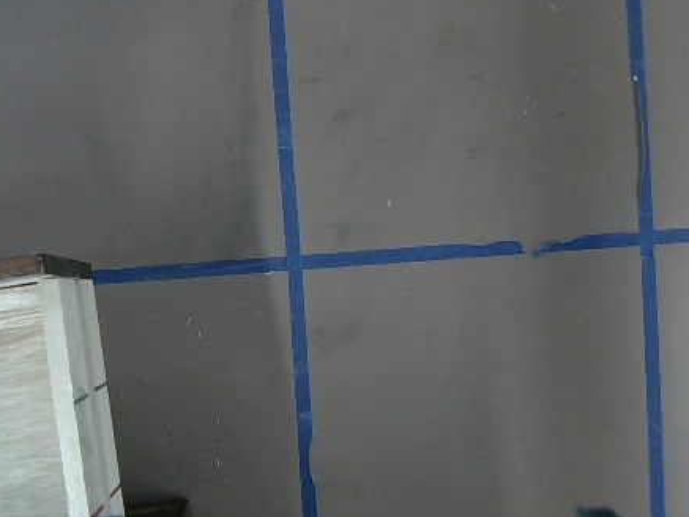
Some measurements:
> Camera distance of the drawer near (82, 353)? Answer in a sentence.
The drawer near (82, 353) lies at roughly 336 mm from the camera.
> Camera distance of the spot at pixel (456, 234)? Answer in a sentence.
The spot at pixel (456, 234) lies at roughly 495 mm from the camera.
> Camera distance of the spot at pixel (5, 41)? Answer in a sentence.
The spot at pixel (5, 41) lies at roughly 462 mm from the camera.
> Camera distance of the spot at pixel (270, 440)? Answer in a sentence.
The spot at pixel (270, 440) lies at roughly 489 mm from the camera.
